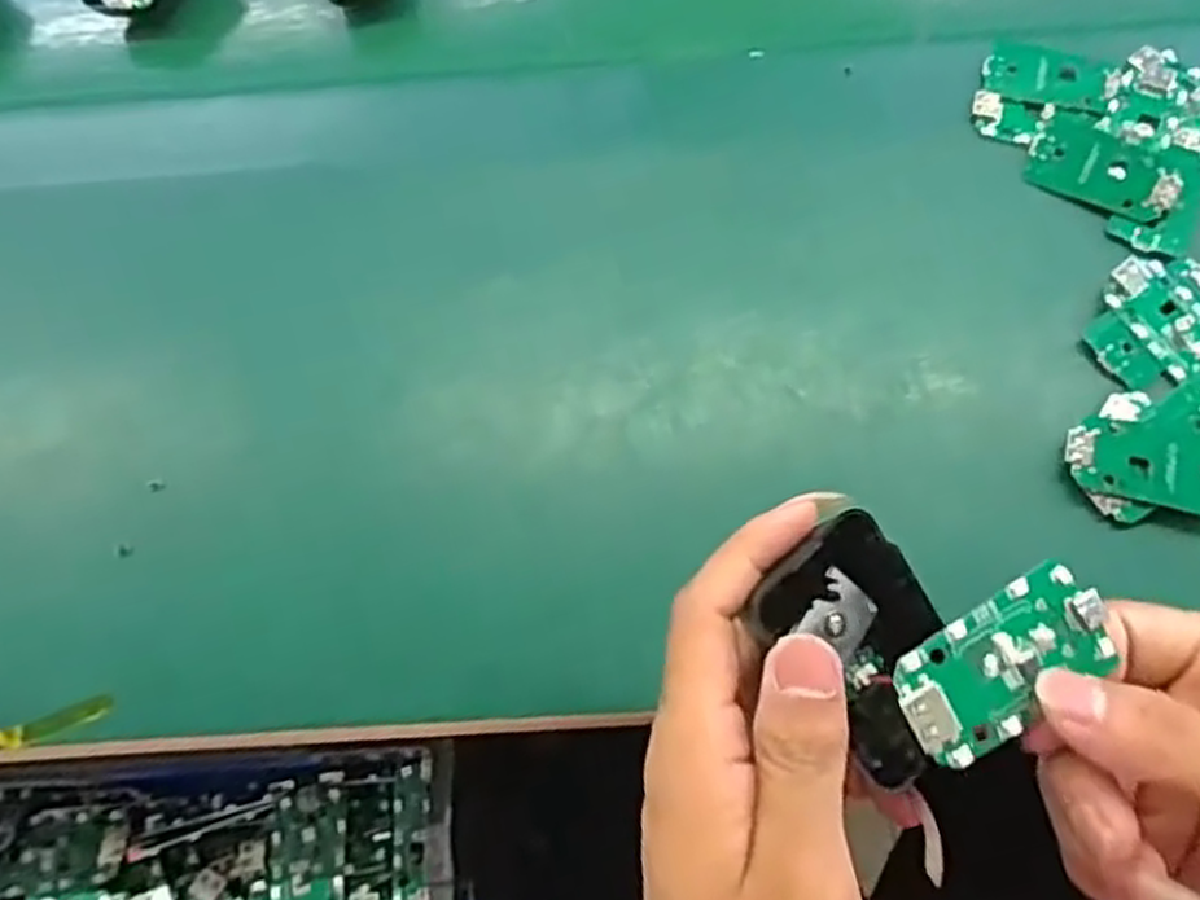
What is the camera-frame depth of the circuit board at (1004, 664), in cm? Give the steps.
Edge pixels: (910, 728), (1103, 603)
Physical size across the line of sight ≈ 6.0 cm
Size in pixels = √((1103 − 910)² + (728 − 603)²) = 230 px
Focal length ≈ 990 px
Depth = focal length × physical size ÷ size in pixels = 990 × 6.0 ÷ 230 = 25.8 cm
